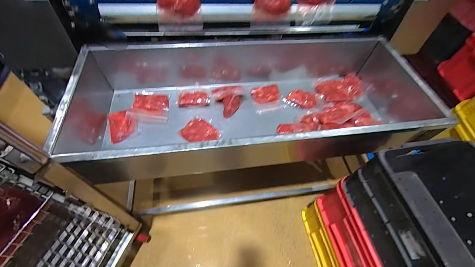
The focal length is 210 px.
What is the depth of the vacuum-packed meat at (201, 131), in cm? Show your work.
Edge pixels: (179, 134), (218, 130)
Actual span ≈ 16.7 cm
Span in pixels = √((218 - 179)² + (134 - 130)²) = 39 px
Distance = focal length × actual span / span in pixels = 210 × 16.7 / 39 = 89.9 cm
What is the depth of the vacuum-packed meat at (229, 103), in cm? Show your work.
Edge pixels: (227, 86), (227, 118)
Actual span ≈ 14.8 cm
Span in pixels = 118 - 86 = 32 px
Distance = focal length × actual span / span in pixels = 210 × 14.8 / 32 = 97.1 cm
